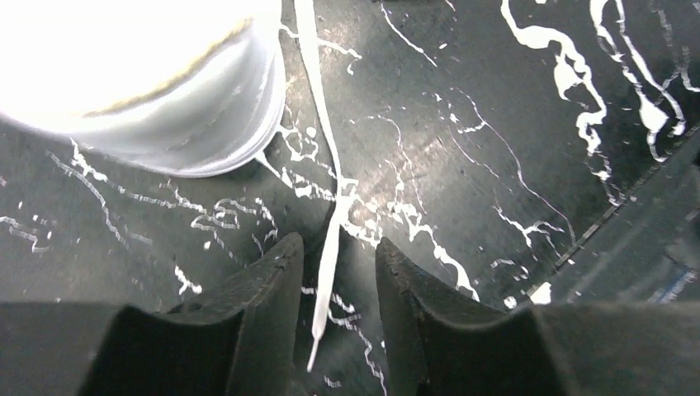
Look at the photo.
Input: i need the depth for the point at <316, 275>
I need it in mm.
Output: The camera is 176 mm from the point at <316, 275>.
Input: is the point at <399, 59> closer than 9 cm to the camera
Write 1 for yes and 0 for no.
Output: 0
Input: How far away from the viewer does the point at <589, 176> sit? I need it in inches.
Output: I'd say 7.8 in.
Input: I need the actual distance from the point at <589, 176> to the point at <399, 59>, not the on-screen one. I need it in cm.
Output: About 12.7 cm apart.
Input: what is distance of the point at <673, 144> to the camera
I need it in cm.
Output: About 20.8 cm from the camera.
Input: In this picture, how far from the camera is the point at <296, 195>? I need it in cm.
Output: Looks like 17.1 cm.
